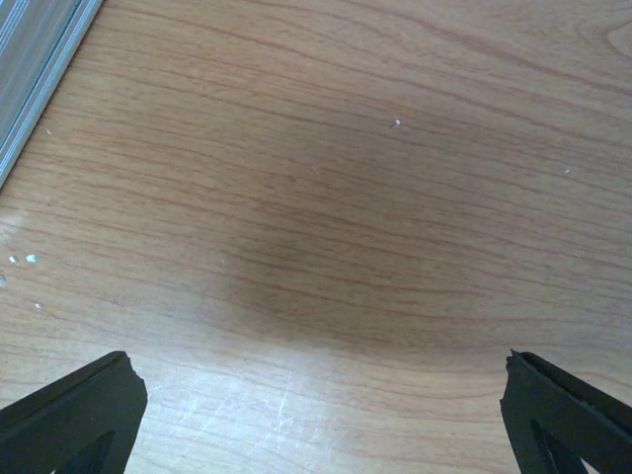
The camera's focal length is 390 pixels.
How far from the camera would you say the point at (399, 278) is?
A. 0.514 m B. 0.260 m C. 0.131 m D. 0.067 m
C
distance camera the point at (286, 60)
A. 0.130 m B. 0.239 m
A
For this image, determine the depth of the point at (178, 252).
A. 0.244 m B. 0.134 m C. 0.073 m D. 0.040 m
B
How far from the camera would you say the point at (222, 285) is?
A. 0.280 m B. 0.134 m
B
How far from the camera would you say the point at (416, 206) is?
A. 0.130 m B. 0.030 m C. 0.063 m D. 0.272 m
A
please estimate depth for the point at (238, 393)
A. 0.037 m B. 0.135 m C. 0.071 m
B
